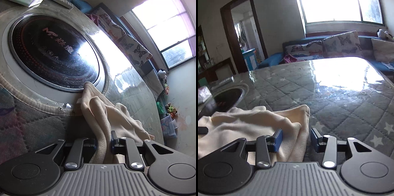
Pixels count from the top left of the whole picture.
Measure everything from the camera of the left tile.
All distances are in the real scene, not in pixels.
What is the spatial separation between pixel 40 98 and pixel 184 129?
7.822 ft

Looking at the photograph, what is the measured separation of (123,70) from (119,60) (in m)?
0.053

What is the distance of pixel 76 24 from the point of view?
0.301 metres

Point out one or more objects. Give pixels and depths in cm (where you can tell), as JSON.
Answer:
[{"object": "round black glass cooktop", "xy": [53, 51]}, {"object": "cream fleece cloth", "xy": [102, 114], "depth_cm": 14.8}]

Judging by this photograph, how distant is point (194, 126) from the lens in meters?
1.511

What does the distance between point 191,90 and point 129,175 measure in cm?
284.6

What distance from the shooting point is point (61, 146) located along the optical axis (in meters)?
0.084

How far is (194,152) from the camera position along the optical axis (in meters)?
1.246

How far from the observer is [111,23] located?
1400 millimetres

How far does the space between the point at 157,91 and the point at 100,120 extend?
2.325 m

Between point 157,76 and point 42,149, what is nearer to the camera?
point 42,149

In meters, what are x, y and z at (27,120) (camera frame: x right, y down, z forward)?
(-0.078, 0.023, 0.104)

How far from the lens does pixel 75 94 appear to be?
0.184m

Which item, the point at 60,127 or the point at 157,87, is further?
the point at 157,87

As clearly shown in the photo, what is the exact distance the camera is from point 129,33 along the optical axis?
63.50 inches

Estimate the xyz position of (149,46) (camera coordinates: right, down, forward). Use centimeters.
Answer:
(120.4, -126.5, 230.1)

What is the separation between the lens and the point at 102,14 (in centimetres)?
131.8

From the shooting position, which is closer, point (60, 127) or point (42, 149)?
point (42, 149)
